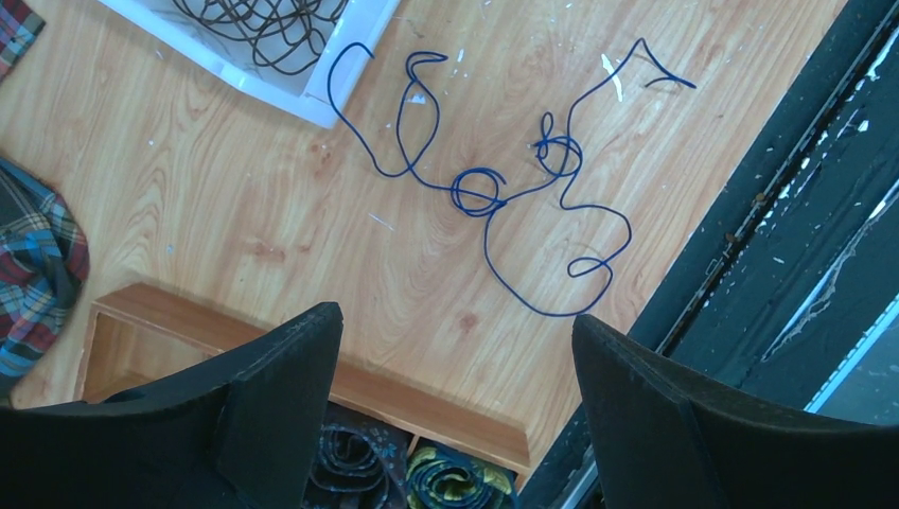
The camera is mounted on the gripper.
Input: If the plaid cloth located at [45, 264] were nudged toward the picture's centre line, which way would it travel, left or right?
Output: Right
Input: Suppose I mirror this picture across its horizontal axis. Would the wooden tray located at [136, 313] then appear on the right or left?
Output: Left
